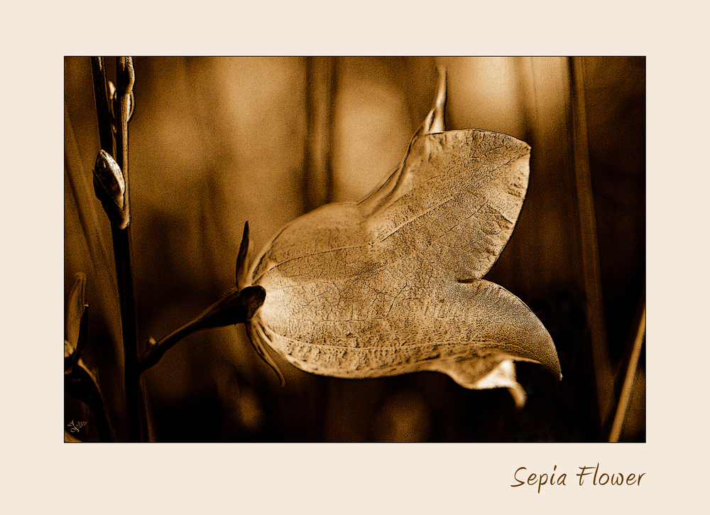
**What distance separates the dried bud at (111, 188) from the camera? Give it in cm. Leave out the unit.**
5.8

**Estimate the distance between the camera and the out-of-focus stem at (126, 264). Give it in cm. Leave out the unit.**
5.9

